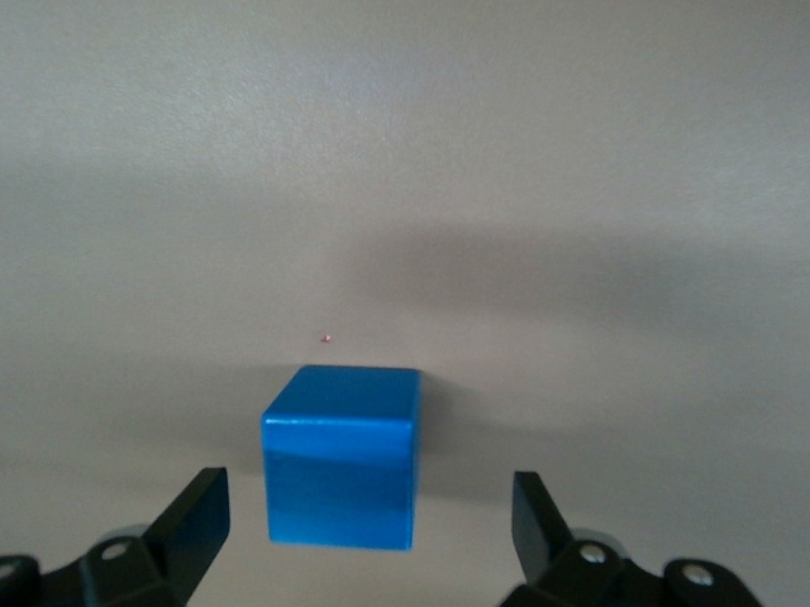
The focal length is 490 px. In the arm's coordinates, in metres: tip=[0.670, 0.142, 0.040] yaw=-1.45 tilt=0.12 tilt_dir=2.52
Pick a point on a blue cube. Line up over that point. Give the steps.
Blue cube: pixel (341, 476)
Spot straight below the gripper: (375, 483)
Gap right in the picture ≈ -0.010 m
Gap up in the picture ≈ 0.006 m
Picture right, in the arm's axes = (cos(yaw), sin(yaw)) = (cos(-1.45), sin(-1.45)) = (0.121, -0.993)
Picture up, in the arm's axes = (-sin(yaw), cos(yaw)) = (0.993, 0.121)
Move = gap right * picture right + gap up * picture up = -0.010 * (0.121, -0.993) + 0.006 * (0.993, 0.121) = (0.005, 0.011) m
New position = tip + move = (0.670, 0.142) + (0.005, 0.011) = (0.675, 0.153) m
Length of the move = sqrt(0.005^2 + 0.011^2) = 0.012 m
Lined up before moving (within 0.02 m)? 0.012 < 0.02, so yes
